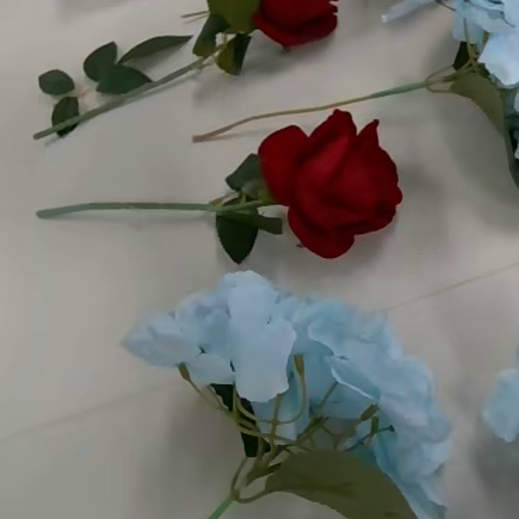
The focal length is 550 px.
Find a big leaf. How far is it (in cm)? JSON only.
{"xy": [368, 498], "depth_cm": 23.2}
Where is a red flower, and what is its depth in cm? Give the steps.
Pixel: (335, 184)
Edges: (282, 204), (390, 160)
Apparent span = √((390 − 282)² + (204 − 160)²) = 117 px
Physical span ≈ 7.5 cm
Distance = focal length × physical span / apparent span = 550 × 7.5 / 117 = 35.3 cm
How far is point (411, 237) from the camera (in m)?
0.371
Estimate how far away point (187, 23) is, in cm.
55.0
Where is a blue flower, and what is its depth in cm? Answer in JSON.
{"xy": [344, 368], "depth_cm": 24.0}
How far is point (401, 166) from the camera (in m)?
0.401
